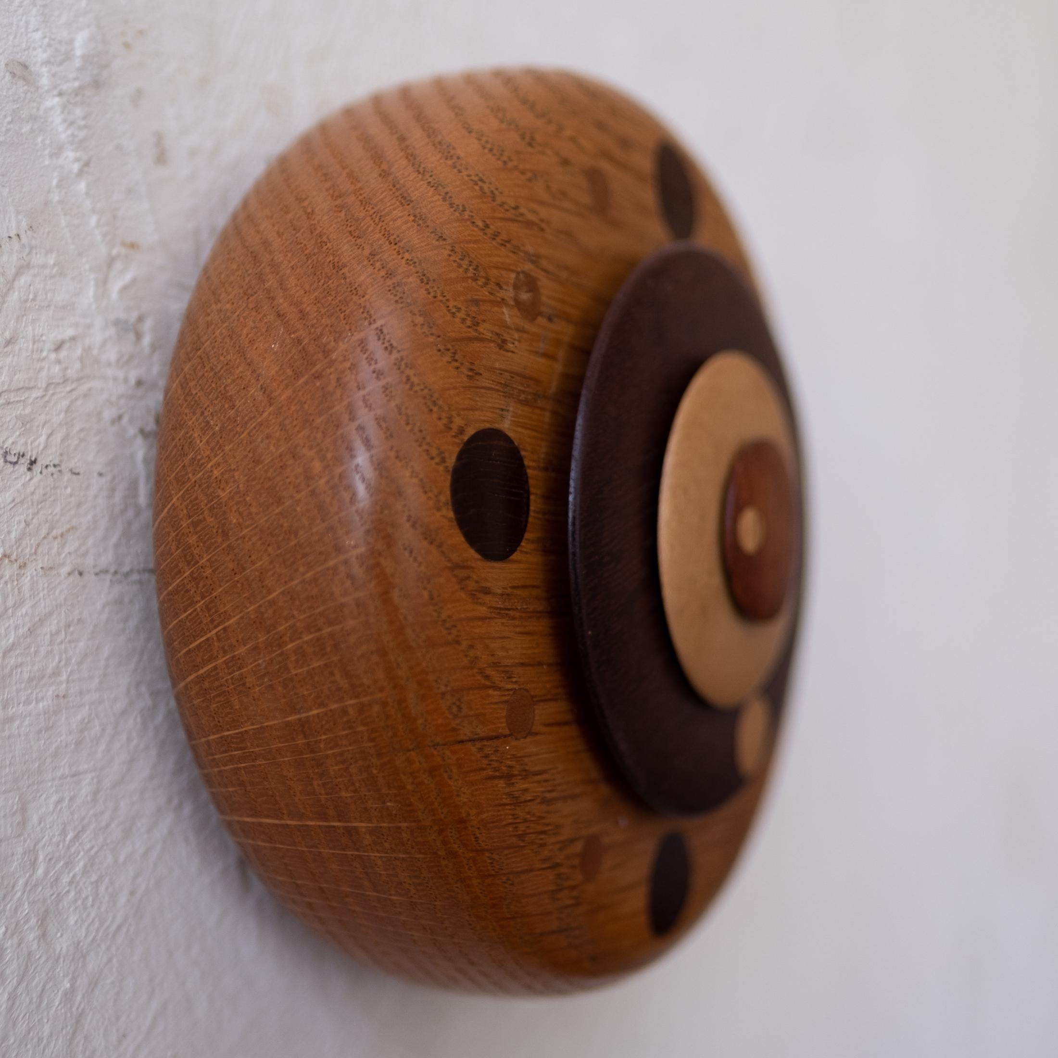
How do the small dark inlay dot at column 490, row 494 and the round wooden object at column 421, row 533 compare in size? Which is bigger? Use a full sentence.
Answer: By real-world size, the winner out of the small dark inlay dot at column 490, row 494 and the round wooden object at column 421, row 533 is the round wooden object.
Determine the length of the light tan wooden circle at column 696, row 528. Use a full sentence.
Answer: The real-world length of the light tan wooden circle at column 696, row 528 comes to approximately 5.0 centimetres.
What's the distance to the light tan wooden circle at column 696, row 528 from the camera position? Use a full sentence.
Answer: The range from the camera to the light tan wooden circle at column 696, row 528 is 21.3 centimetres.
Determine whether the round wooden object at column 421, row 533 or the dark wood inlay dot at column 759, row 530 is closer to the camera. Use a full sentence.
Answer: In the depth comparison of the round wooden object at column 421, row 533 and the dark wood inlay dot at column 759, row 530, the closer one is the round wooden object.
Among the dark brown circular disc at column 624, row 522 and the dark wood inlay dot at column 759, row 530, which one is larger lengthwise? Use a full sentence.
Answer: Setting the dark brown circular disc at column 624, row 522 against the dark wood inlay dot at column 759, row 530, the bigger one is the dark brown circular disc.
